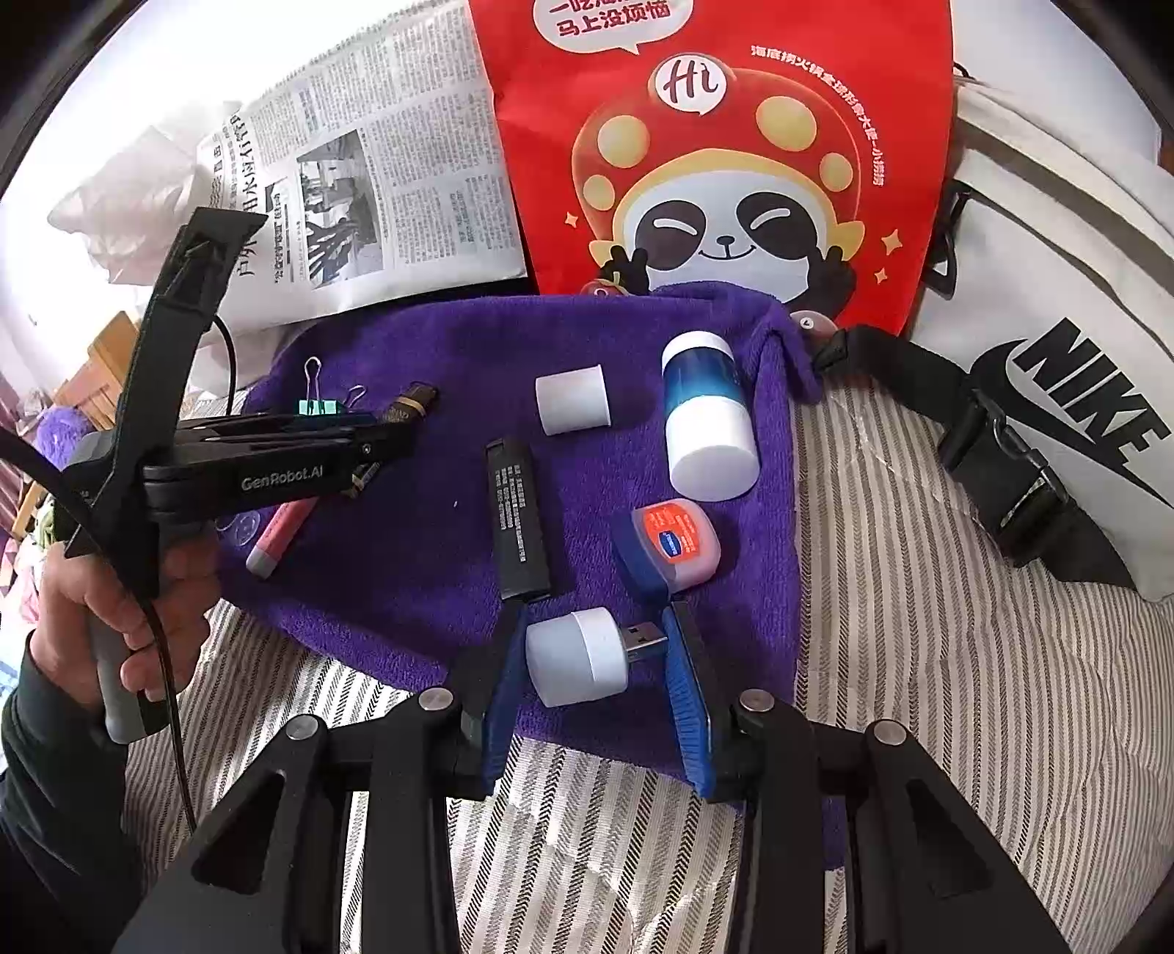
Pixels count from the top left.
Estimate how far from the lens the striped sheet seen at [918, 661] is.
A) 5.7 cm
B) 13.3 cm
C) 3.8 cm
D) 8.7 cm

B

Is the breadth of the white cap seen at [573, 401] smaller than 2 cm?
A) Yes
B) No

B

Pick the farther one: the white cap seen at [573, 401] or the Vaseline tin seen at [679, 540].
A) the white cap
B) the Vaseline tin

A

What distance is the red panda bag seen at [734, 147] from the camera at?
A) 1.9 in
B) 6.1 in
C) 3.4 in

B

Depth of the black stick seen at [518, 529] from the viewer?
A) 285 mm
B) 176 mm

B

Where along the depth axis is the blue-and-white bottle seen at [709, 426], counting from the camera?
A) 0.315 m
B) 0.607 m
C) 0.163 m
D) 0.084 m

C

